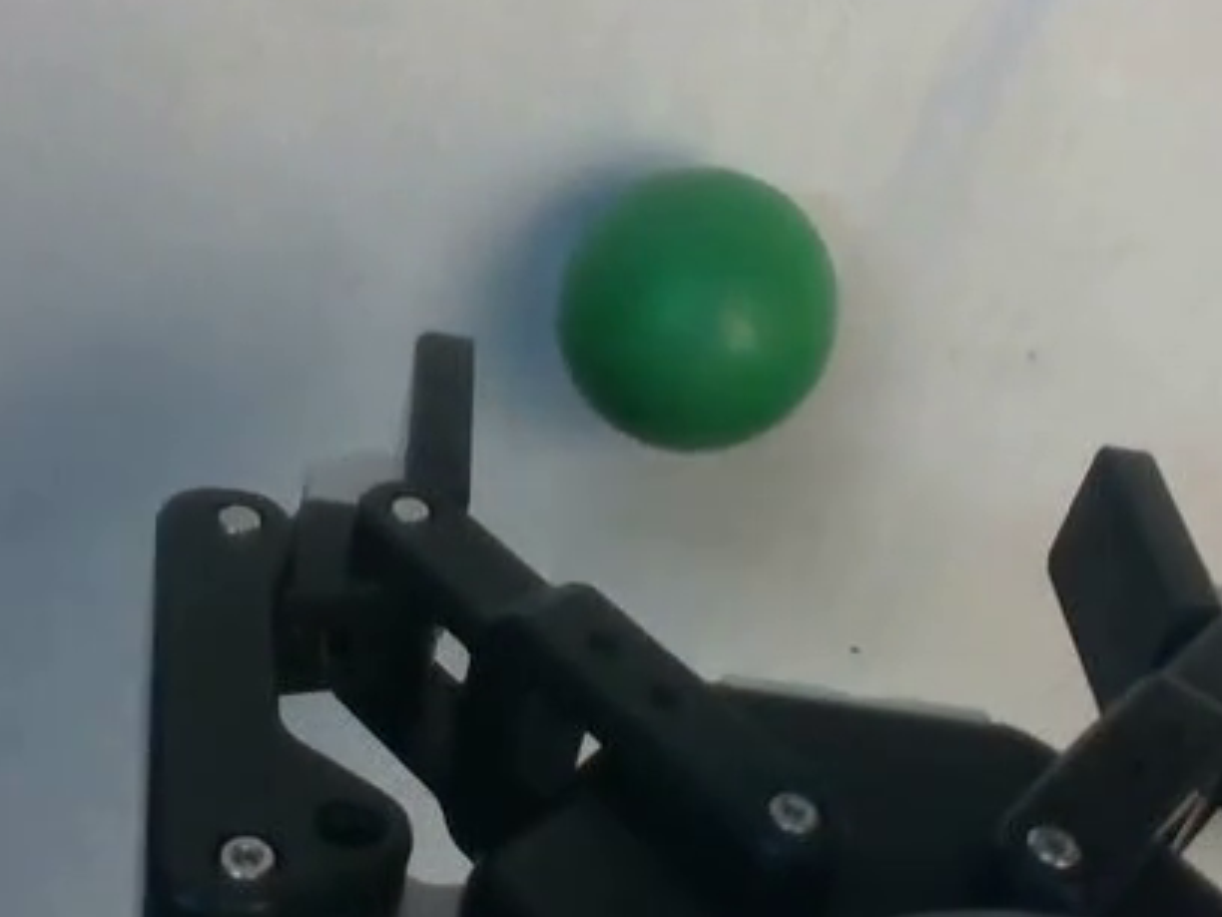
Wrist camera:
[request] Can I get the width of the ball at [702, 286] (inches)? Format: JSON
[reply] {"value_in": 1.6}
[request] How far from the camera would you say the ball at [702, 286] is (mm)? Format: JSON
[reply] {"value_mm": 265}
